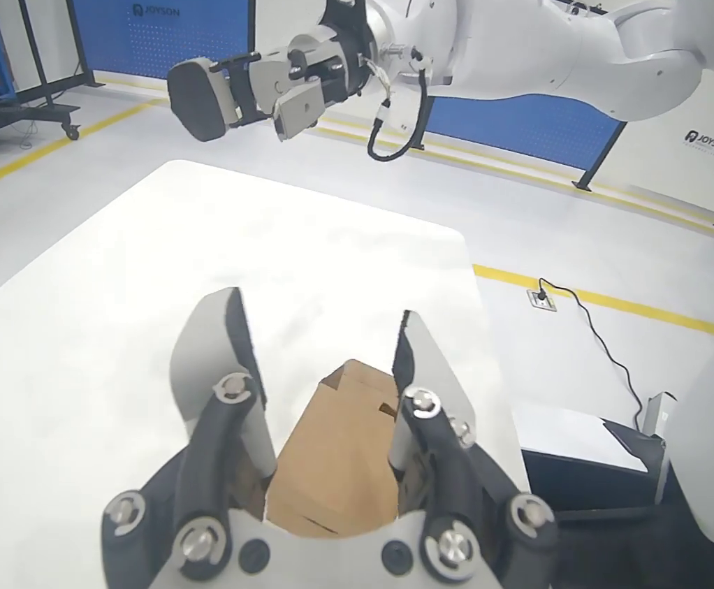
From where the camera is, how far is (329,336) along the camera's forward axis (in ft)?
1.30

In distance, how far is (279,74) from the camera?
0.26 m

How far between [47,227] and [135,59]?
2275 mm

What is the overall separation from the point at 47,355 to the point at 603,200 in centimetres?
360.1

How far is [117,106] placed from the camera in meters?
2.52

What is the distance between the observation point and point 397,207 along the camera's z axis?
2.12m

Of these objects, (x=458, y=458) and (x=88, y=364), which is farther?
(x=88, y=364)

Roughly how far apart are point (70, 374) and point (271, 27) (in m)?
3.08

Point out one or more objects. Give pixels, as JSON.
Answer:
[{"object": "carton", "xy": [336, 457]}]

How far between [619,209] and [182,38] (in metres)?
3.77

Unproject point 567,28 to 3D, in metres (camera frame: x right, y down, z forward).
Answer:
(0.198, -0.250, 0.327)

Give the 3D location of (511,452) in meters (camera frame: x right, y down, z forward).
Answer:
(0.160, 0.163, 0.342)

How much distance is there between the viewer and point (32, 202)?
1444 millimetres

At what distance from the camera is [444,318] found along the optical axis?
0.48m

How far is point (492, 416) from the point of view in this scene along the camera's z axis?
372 mm

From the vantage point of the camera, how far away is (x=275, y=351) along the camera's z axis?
361 mm

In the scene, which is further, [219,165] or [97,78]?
[97,78]
